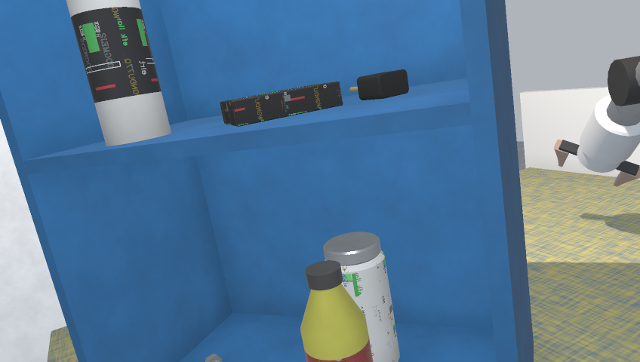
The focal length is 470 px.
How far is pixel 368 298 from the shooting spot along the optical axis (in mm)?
484

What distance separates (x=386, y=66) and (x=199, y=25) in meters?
0.250

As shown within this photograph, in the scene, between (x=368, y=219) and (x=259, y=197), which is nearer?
(x=368, y=219)

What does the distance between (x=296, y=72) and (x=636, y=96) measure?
0.416 metres

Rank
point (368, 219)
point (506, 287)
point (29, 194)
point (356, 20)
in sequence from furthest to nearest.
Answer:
point (368, 219)
point (356, 20)
point (29, 194)
point (506, 287)

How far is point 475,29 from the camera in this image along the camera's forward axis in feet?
0.848

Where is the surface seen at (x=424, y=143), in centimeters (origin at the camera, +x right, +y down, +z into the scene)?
(11.7, -4.2, 52.9)

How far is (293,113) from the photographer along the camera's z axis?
404mm

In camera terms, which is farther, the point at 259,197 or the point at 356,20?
the point at 259,197

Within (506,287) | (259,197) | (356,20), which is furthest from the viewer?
(259,197)

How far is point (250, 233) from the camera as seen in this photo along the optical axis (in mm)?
661

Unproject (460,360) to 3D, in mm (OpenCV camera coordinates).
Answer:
(152, 194, 511)

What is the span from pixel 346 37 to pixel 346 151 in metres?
0.132

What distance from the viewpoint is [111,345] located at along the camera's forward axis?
514 mm

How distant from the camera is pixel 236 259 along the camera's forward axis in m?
0.683

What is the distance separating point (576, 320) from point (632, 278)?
13.6 centimetres

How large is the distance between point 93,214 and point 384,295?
1.052 feet

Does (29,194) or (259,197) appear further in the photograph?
(259,197)

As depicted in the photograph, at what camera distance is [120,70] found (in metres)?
0.411

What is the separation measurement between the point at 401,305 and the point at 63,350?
518 mm

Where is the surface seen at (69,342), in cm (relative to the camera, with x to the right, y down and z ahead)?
(-39.3, 25.3, 74.0)

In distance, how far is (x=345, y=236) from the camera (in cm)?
52.3

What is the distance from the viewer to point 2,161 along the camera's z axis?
1.272m
